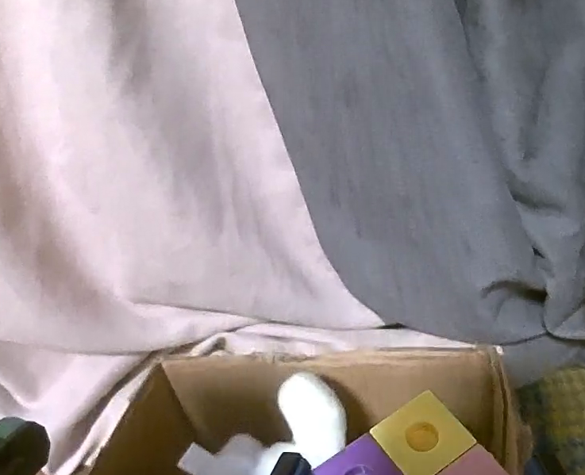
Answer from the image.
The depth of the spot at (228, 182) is 419 millimeters.
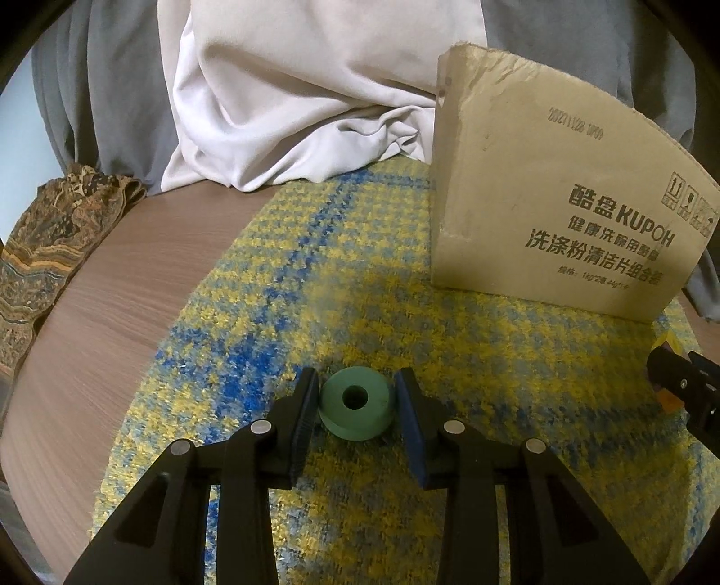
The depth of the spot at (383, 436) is 121 millimeters.
